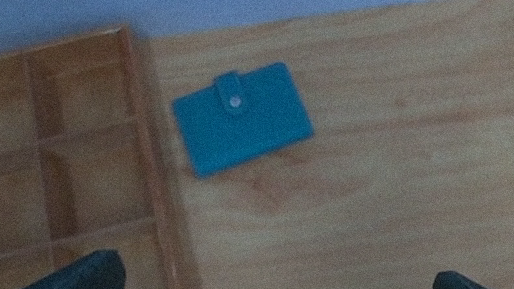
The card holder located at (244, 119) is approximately 10.4 cm in width.
